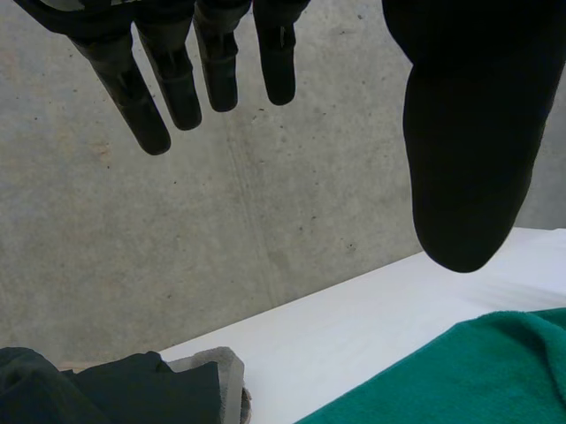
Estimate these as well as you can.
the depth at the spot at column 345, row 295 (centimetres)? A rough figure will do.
74cm
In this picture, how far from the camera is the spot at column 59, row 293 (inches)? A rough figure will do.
25in
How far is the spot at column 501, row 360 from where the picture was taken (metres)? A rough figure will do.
0.40m
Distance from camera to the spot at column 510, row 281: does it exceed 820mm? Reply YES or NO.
NO
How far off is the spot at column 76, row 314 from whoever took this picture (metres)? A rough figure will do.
0.64m
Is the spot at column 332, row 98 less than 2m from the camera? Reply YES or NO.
YES
